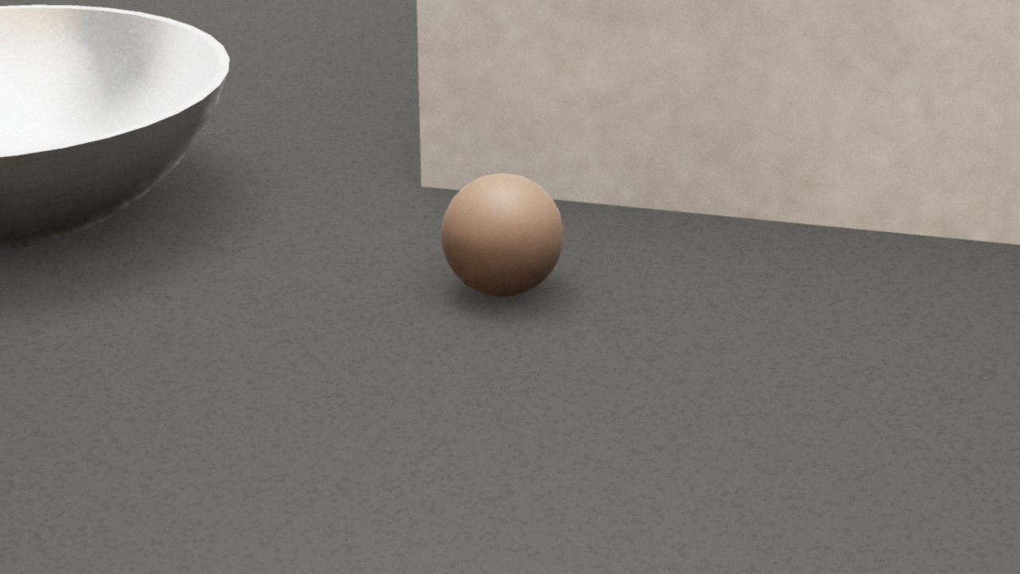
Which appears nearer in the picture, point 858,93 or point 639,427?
point 639,427

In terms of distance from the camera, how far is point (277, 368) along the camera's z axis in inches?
19.34

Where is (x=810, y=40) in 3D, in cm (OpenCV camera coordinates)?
(9.4, -7.8, 55.7)

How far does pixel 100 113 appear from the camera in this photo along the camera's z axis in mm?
635

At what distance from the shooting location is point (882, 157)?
0.566 meters

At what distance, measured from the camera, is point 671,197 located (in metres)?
0.591

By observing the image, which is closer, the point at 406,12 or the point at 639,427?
the point at 639,427

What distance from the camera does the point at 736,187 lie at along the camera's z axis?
0.583m

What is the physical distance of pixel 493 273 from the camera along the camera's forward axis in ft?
1.690

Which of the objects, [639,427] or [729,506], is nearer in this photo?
[729,506]

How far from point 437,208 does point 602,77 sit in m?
0.071

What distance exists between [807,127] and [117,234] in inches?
8.90

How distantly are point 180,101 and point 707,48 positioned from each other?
0.604 feet

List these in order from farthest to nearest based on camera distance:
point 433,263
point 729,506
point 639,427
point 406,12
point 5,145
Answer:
point 406,12 → point 5,145 → point 433,263 → point 639,427 → point 729,506

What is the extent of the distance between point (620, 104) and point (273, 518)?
0.217 m

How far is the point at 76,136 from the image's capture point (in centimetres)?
63.3

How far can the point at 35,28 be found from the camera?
2.115 ft

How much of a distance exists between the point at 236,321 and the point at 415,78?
225 millimetres

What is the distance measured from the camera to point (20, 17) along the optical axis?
64.4 cm

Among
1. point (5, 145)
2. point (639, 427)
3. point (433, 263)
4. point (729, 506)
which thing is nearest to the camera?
point (729, 506)

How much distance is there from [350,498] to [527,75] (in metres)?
0.202

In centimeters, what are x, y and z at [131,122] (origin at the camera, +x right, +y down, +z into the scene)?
(-13.4, -5.8, 62.7)

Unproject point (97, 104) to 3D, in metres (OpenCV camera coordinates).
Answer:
(-0.148, -0.066, 0.637)
